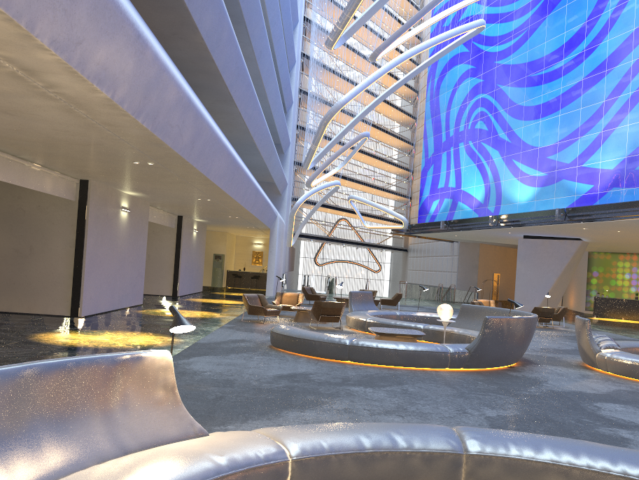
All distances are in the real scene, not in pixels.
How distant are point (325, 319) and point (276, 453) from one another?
40.6ft

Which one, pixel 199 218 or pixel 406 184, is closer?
pixel 199 218

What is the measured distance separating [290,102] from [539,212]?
17792 mm

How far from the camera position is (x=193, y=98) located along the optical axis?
34.1 ft

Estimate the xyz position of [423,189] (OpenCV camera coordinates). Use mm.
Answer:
(6892, -3342, 41233)

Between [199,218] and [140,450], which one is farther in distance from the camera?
[199,218]

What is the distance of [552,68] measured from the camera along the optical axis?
29264mm

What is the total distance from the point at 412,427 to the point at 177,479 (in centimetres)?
207

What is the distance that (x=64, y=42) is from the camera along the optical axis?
19.4ft

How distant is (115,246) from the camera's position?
703 inches

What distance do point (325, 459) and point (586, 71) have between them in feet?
88.5

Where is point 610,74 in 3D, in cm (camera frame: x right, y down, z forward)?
(1202, -681, 2559)

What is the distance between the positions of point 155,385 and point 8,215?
1329 centimetres

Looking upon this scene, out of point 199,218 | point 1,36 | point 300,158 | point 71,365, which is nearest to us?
point 71,365

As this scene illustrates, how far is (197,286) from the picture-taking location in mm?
30434

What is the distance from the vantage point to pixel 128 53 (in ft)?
23.7

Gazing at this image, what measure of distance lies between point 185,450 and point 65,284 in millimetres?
12903

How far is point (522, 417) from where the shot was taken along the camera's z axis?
290 inches

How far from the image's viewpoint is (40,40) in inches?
219

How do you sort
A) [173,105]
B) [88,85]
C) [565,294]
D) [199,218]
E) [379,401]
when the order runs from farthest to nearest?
[565,294], [199,218], [173,105], [379,401], [88,85]

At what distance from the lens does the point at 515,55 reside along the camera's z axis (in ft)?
106

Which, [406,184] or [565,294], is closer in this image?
[565,294]

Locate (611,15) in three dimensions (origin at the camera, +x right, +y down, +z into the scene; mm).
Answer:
(12141, -9307, 25861)
